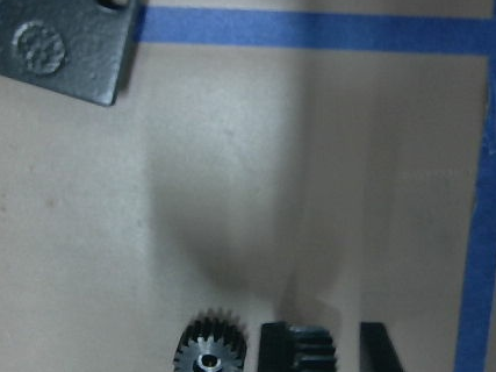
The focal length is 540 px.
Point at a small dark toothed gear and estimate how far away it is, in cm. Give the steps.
Position in the image: (211, 350)
Edge pixels: (179, 345), (242, 366)
Size in pixels = √((242 − 179)² + (366 − 345)²) = 66 px
True size ≈ 2.0 cm
Distance from the camera = focal length × true size ÷ size in pixels = 540 × 2.0 ÷ 66 = 16.4 cm
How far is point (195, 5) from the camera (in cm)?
15.2
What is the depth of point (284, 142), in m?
0.161
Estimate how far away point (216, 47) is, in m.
0.155
